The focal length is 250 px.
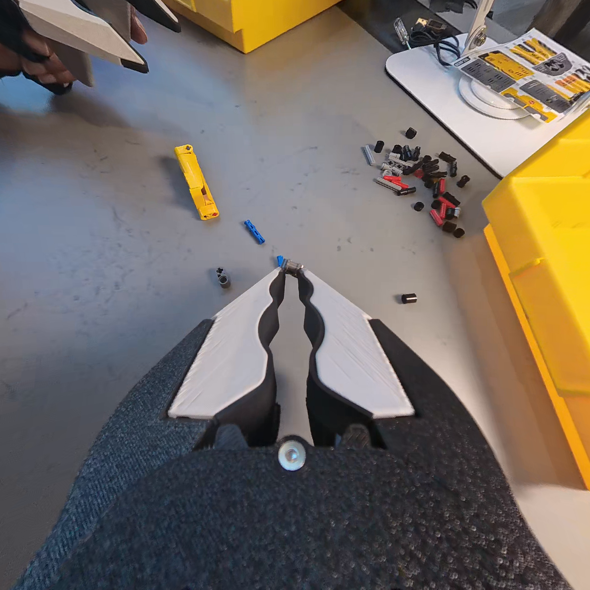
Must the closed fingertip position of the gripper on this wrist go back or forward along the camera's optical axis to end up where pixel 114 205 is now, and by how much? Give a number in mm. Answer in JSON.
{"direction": "forward", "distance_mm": 58}

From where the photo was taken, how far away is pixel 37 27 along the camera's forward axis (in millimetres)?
155

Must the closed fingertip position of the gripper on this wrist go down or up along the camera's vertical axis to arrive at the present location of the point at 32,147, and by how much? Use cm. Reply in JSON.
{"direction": "up", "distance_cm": 12.3}

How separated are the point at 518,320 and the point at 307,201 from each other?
0.627 feet

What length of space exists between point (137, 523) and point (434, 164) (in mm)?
302

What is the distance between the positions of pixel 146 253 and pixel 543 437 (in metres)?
0.305

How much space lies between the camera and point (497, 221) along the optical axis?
17.9 cm

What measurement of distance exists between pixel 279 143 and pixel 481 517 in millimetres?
281

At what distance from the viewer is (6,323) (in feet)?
0.562

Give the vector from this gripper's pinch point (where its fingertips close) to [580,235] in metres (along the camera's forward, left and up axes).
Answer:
(0.060, -0.246, 0.036)

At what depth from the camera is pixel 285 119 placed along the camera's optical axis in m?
0.258

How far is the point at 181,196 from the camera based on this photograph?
217 mm

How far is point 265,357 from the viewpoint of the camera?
7.9 centimetres

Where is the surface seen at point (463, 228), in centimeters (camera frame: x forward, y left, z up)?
(21.6, -14.7, 5.8)

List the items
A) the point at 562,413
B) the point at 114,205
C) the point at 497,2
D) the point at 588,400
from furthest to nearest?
the point at 497,2
the point at 114,205
the point at 562,413
the point at 588,400

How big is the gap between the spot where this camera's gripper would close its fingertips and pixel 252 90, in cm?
24.7

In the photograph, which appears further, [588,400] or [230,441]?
[588,400]

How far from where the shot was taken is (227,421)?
63mm

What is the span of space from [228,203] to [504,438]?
0.263 meters

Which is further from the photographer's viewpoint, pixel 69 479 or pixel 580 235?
pixel 580 235

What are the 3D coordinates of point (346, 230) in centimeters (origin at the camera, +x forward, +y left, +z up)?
(21.1, -4.4, 5.5)

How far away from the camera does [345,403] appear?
0.217 ft

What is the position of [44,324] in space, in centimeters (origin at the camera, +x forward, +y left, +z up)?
(17.2, 17.4, -2.1)

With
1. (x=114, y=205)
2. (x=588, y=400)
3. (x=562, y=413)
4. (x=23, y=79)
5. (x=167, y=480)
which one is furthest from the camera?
(x=23, y=79)

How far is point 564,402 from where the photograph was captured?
155 mm

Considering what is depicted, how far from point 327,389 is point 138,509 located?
0.152 ft
